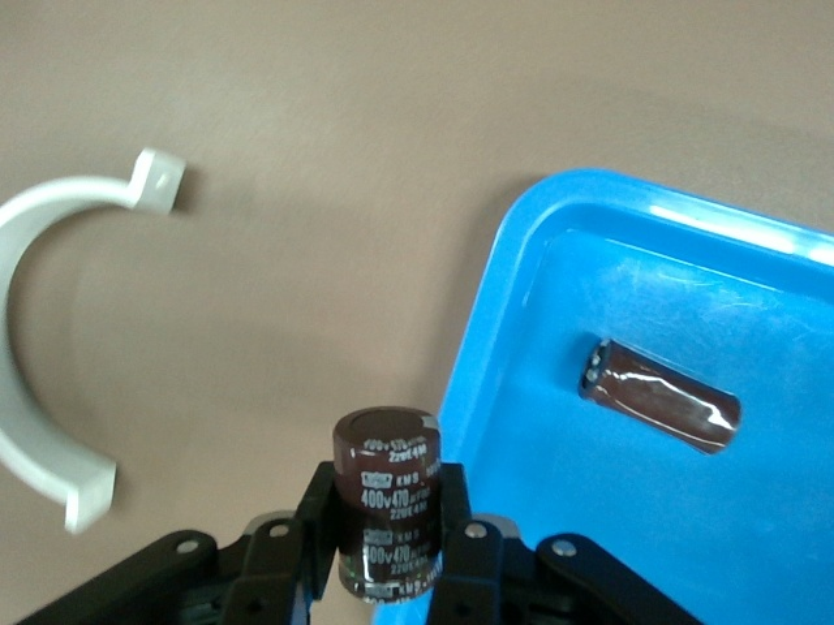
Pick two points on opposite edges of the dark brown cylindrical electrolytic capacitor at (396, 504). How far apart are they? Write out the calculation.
True span ≈ 2.7 cm
Endpoints: (340, 506), (439, 503)
Apparent span = √((439 − 340)² + (506 − 503)²) = 99 px
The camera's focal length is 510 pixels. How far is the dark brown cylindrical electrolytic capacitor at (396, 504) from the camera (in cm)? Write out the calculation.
Depth = focal length × true span ÷ apparent span = 510 × 2.7 ÷ 99 = 13.9 cm
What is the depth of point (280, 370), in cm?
26.2
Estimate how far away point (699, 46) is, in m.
0.214
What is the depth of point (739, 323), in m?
0.229
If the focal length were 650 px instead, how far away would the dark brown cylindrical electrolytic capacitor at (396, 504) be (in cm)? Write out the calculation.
Depth = focal length × true span ÷ apparent span = 650 × 2.7 ÷ 99 = 17.7 cm
